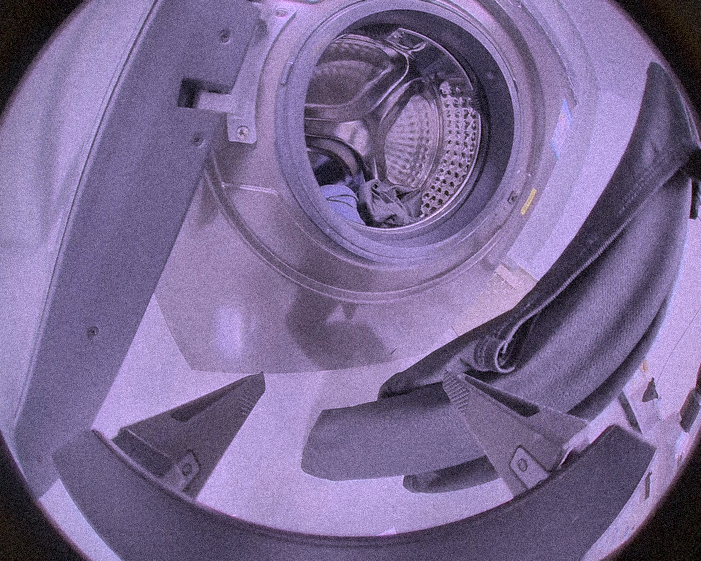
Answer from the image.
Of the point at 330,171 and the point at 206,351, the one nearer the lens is the point at 206,351.
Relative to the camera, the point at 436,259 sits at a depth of 11 inches.
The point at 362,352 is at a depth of 16 inches.
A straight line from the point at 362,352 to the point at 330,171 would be 17 inches long.
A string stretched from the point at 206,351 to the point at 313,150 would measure 19 inches.
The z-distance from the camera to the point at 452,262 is 12 inches.
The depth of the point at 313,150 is 15 inches.
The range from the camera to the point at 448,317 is 17 inches.
